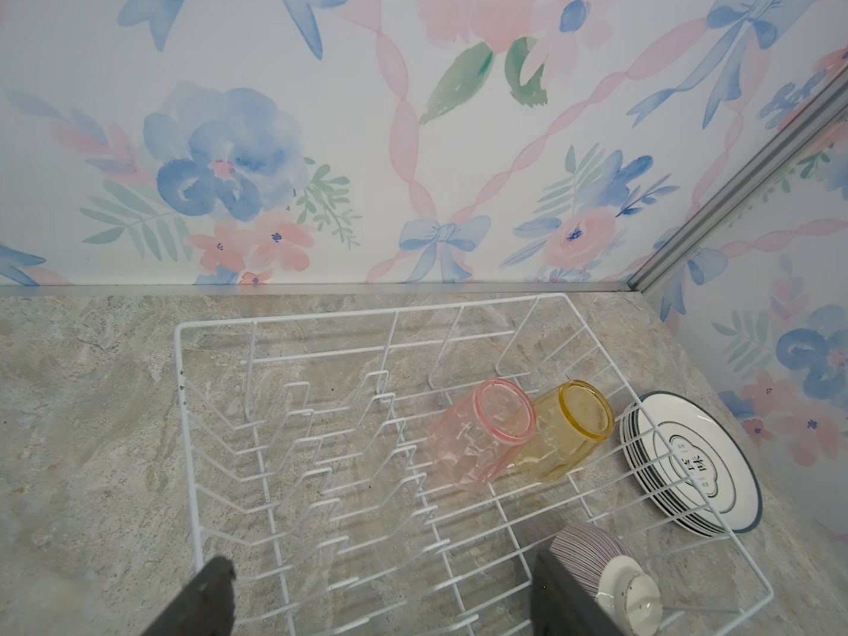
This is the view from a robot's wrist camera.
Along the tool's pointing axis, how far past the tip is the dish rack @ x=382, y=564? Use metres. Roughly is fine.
0.19 m
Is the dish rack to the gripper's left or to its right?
right
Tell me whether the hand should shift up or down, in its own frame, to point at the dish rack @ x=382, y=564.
down
